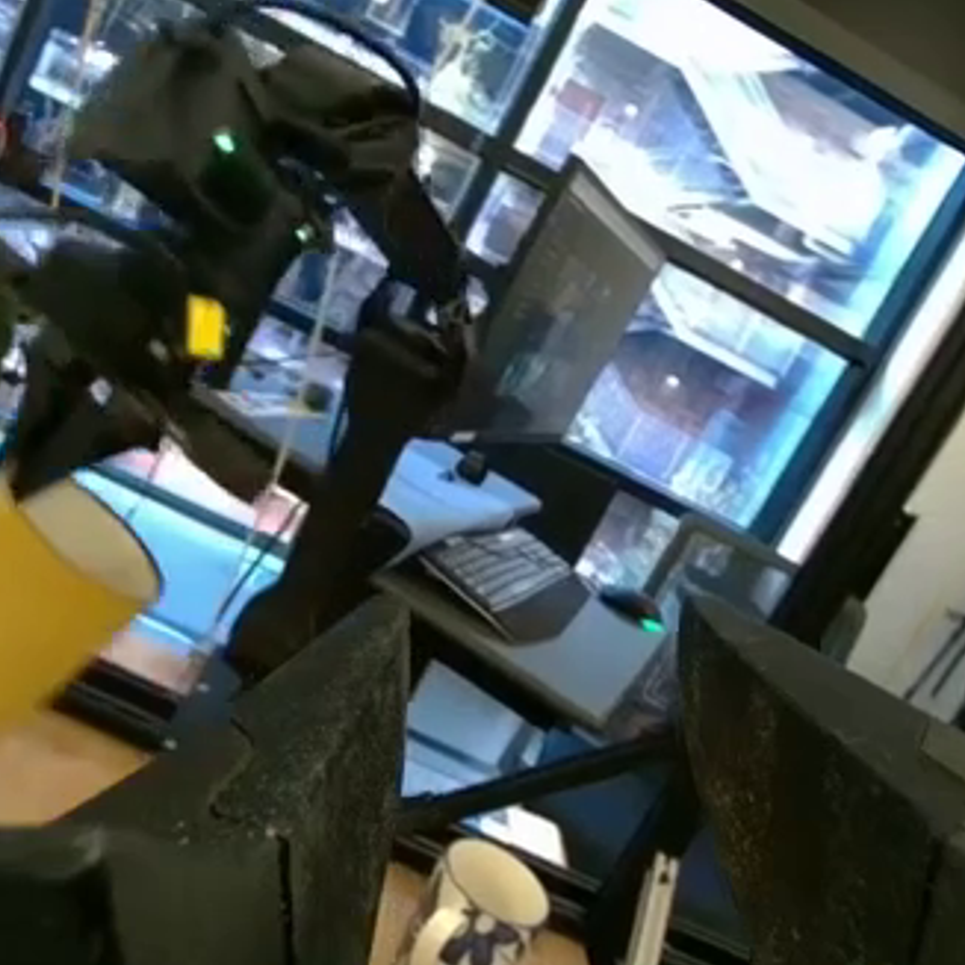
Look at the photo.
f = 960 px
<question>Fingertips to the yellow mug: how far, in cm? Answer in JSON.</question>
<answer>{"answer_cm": 36.1}</answer>
